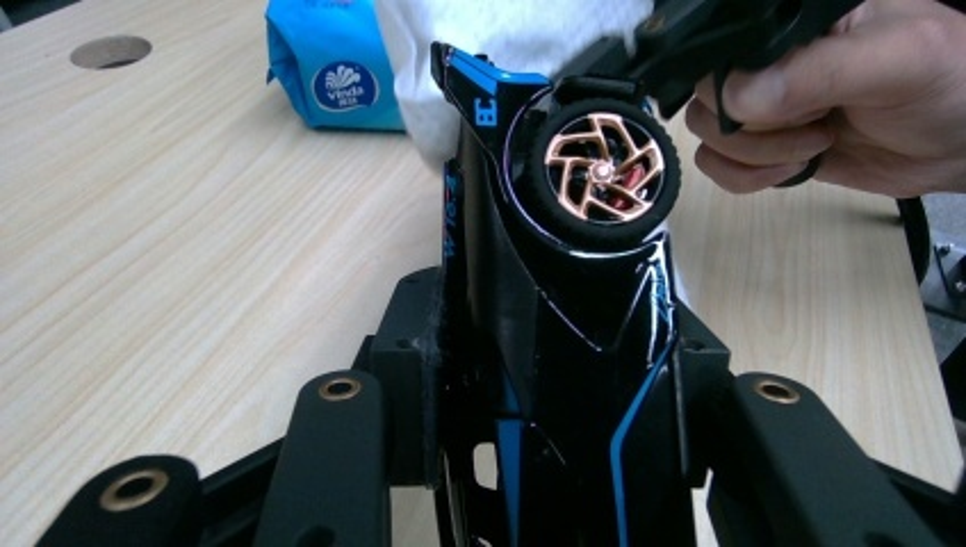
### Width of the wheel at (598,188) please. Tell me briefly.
Somewhere near 22mm.

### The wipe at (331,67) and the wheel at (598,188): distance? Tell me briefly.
237mm or so.

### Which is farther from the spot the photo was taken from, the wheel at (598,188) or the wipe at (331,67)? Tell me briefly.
The wipe, I'd say.

